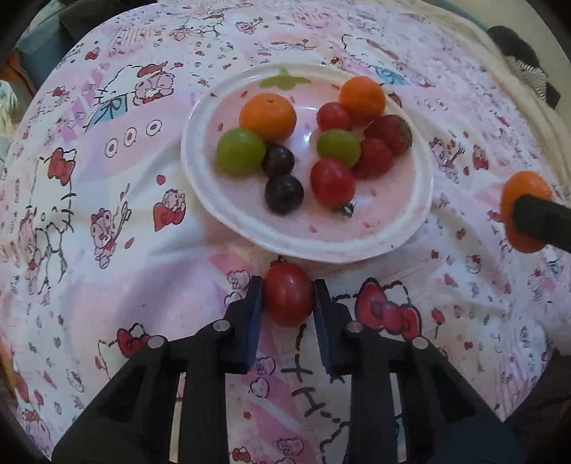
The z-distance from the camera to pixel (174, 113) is 14 cm.
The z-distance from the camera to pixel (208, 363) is 6 cm.
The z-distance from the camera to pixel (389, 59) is 22 cm.
